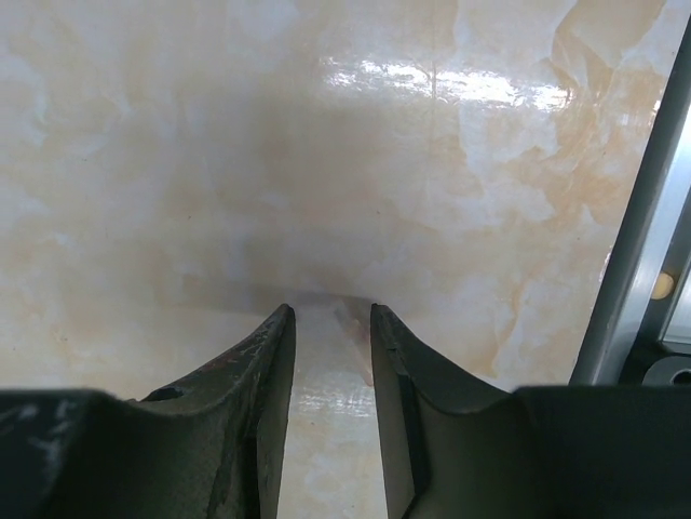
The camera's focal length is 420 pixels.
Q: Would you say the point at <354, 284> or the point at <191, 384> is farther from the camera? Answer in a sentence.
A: When the point at <354, 284> and the point at <191, 384> are compared by camera distance, the farther is the point at <354, 284>.
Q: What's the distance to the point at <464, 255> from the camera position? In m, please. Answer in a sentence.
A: The point at <464, 255> lies at roughly 0.145 m from the camera.
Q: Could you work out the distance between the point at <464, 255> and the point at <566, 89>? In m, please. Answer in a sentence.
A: As the crow flies, the point at <464, 255> to the point at <566, 89> is 0.060 m.
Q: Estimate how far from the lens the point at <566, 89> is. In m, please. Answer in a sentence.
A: The distance from the camera to the point at <566, 89> is 0.129 m.
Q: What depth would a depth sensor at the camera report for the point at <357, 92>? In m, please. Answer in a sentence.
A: From the lens, the point at <357, 92> is about 0.130 m away.
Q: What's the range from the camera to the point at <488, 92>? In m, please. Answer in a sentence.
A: The point at <488, 92> has a depth from the camera of 0.130 m.
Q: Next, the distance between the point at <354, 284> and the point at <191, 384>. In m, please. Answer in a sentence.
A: The direct distance between the point at <354, 284> and the point at <191, 384> works out to 0.074 m.
